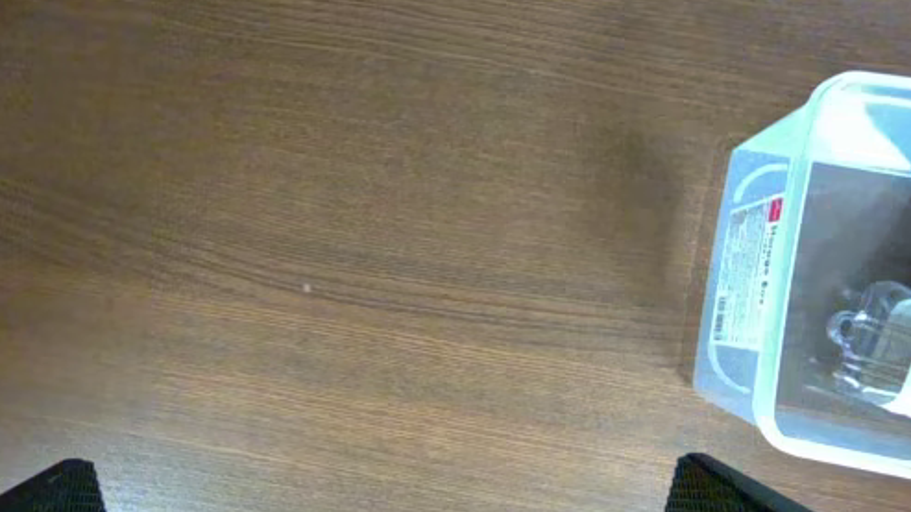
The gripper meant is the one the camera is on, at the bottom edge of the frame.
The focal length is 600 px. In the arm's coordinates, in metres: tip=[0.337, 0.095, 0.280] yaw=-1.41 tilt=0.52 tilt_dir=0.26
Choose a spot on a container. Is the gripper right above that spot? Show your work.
Container: pixel (821, 274)
Going straight down, the gripper lands at: (411, 355)
Offset right in the picture ≈ 0.257 m
Offset up in the picture ≈ 0.055 m
Picture right, in the arm's axes = (cos(yaw), sin(yaw)) = (cos(-1.41), sin(-1.41)) = (0.160, -0.987)
Picture up, in the arm's axes = (-sin(yaw), cos(yaw)) = (0.987, 0.160)
Move = offset right * picture right + offset up * picture up = 0.257 * (0.160, -0.987) + 0.055 * (0.987, 0.160) = (0.095, -0.245) m
Goal = tip + move = (0.337, 0.095) + (0.095, -0.245) = (0.432, -0.150) m
Length of the move = sqrt(0.095^2 + (-0.245)^2) = 0.263 m
Lined up (within 0.02 m)? 0.263 >= 0.02, so no
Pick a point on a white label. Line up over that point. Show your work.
White label: pixel (754, 220)
Going straight down, the gripper lands at: (411, 355)
Offset right in the picture ≈ 0.181 m
Offset up in the picture ≈ 0.078 m
Picture right, in the arm's axes = (cos(yaw), sin(yaw)) = (cos(-1.41), sin(-1.41)) = (0.160, -0.987)
Picture up, in the arm's axes = (-sin(yaw), cos(yaw)) = (0.987, 0.160)
Move = offset right * picture right + offset up * picture up = 0.181 * (0.160, -0.987) + 0.078 * (0.987, 0.160) = (0.106, -0.166) m
Goal = tip + move = (0.337, 0.095) + (0.106, -0.166) = (0.443, -0.071) m
Length of the move = sqrt(0.106^2 + (-0.166)^2) = 0.197 m
Lined up already (within 0.02 m)? 0.197 >= 0.02, so no
